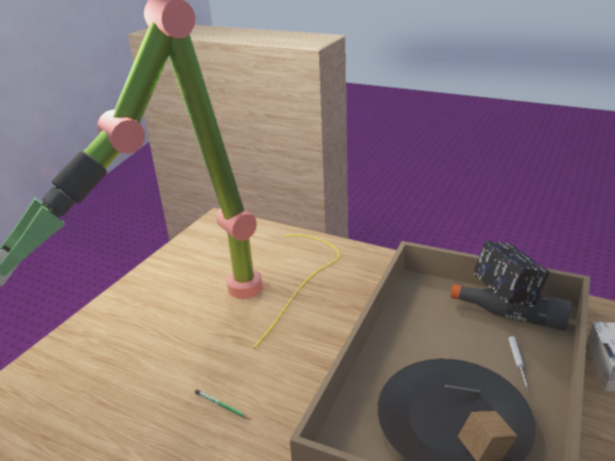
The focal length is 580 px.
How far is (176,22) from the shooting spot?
95.3cm

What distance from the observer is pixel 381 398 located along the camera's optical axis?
3.308 ft

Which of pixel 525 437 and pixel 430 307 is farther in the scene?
pixel 430 307

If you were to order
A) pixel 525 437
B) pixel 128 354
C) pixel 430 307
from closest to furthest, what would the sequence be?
pixel 525 437 < pixel 128 354 < pixel 430 307

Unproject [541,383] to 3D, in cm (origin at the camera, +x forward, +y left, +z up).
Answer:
(104.2, -42.4, -27.8)

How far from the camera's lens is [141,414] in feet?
3.378

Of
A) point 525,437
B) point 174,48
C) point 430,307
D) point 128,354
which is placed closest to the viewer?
point 525,437

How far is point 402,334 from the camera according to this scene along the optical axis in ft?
3.843

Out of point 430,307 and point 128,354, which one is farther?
point 430,307

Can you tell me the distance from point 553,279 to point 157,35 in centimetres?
91.9

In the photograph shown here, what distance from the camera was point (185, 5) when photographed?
0.952m

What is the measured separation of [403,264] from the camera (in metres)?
1.346

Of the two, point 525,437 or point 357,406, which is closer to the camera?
point 525,437

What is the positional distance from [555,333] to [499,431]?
363 mm

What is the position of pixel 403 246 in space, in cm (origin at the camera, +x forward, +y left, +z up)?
(131.9, -21.9, -3.6)

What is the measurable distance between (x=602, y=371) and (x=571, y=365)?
5.6 centimetres

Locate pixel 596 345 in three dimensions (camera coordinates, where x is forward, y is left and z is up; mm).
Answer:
(1070, -537, -213)

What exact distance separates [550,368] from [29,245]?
942mm

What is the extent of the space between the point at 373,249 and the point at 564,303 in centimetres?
47.4

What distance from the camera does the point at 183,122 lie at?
7.411 feet

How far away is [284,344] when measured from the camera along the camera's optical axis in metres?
1.168

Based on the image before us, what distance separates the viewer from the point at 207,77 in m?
2.096

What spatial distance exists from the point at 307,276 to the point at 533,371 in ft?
1.758
